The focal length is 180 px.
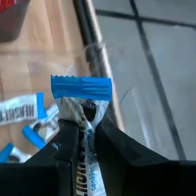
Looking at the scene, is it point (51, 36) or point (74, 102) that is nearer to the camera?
point (74, 102)

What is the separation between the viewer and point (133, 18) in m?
1.688

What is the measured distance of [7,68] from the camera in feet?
0.764

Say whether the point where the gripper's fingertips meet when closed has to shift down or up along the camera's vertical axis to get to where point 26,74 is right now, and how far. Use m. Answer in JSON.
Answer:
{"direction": "up", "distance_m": 0.052}

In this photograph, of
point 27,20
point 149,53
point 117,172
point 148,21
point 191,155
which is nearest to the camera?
point 117,172

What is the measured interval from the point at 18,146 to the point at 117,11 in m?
1.655

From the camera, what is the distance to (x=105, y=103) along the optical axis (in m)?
0.096

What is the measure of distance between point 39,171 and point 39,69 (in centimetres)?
24.1

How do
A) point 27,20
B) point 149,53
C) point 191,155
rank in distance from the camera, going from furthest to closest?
point 149,53, point 191,155, point 27,20

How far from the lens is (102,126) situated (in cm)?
9.4

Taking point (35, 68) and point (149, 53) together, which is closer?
point (35, 68)

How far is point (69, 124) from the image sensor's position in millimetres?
92

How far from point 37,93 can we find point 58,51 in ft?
0.289

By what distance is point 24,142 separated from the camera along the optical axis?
0.214 meters

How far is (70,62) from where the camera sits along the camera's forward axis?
0.284 metres

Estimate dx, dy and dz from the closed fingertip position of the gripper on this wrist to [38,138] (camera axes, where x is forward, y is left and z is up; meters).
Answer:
(0.103, 0.069, -0.032)

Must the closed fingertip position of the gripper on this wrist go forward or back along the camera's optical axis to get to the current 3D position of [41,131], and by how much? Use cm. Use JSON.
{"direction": "forward", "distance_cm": 10.6}

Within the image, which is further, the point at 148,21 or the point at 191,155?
the point at 148,21

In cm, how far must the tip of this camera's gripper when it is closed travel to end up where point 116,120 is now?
16.3

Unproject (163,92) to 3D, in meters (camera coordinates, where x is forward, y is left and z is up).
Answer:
(1.550, -0.528, 0.047)

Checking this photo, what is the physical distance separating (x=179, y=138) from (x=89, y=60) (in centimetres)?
138.9

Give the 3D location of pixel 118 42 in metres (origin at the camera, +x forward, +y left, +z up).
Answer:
(1.500, -0.163, 0.462)

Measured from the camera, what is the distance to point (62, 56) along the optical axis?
0.920 ft

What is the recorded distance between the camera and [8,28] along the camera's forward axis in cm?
21.1

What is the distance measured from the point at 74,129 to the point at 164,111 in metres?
1.495

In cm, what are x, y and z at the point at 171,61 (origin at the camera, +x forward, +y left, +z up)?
(172.9, -66.2, 33.8)

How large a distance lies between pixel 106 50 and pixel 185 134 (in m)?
1.427
